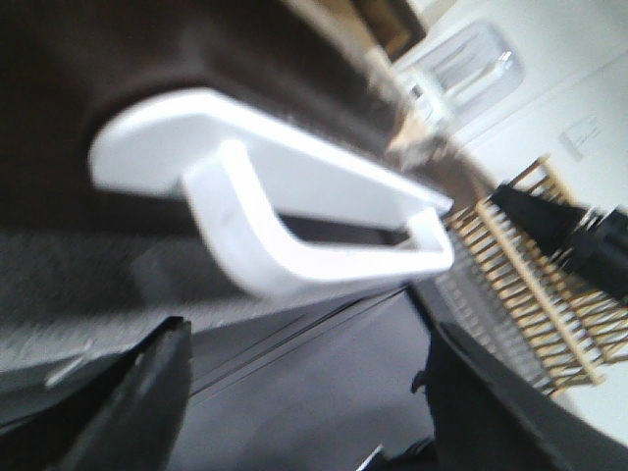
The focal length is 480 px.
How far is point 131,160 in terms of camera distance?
90mm

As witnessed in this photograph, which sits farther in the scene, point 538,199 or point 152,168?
point 538,199

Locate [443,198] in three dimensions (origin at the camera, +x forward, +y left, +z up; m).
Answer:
(0.228, -0.061, 0.008)

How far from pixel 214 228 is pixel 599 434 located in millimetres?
75

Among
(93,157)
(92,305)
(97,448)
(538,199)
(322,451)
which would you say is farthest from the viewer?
(538,199)

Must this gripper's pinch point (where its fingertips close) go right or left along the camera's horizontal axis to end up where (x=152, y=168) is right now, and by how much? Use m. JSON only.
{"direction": "left", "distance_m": 0.031}

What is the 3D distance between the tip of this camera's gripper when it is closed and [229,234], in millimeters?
39

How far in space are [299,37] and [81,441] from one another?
0.231ft

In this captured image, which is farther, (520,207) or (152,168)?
(520,207)

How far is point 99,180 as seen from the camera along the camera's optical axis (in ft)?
0.309

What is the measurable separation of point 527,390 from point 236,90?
7.5cm

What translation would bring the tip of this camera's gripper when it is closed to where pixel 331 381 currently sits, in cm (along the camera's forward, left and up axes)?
(31.0, -1.5, -11.2)

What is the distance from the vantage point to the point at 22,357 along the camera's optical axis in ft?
0.672

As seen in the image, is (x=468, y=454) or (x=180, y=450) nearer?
(x=468, y=454)

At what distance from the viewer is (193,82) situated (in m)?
0.084

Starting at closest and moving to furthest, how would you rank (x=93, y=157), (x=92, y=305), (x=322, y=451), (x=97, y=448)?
1. (x=97, y=448)
2. (x=93, y=157)
3. (x=92, y=305)
4. (x=322, y=451)

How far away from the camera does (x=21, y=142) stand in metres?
0.081

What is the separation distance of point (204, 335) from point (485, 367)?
0.253 metres

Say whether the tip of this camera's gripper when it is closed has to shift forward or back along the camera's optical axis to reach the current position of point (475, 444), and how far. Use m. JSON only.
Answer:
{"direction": "back", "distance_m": 0.026}

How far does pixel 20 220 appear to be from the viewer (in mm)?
102

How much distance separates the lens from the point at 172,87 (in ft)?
0.272

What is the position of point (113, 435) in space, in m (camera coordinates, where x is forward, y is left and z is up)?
(0.069, 0.028, -0.031)

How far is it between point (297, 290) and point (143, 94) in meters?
0.049

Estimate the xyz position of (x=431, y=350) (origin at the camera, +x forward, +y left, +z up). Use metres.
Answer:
(0.115, -0.028, -0.032)

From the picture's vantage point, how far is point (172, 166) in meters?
0.097

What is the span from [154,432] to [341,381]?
37.3 centimetres

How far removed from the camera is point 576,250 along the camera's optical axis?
1.272 ft
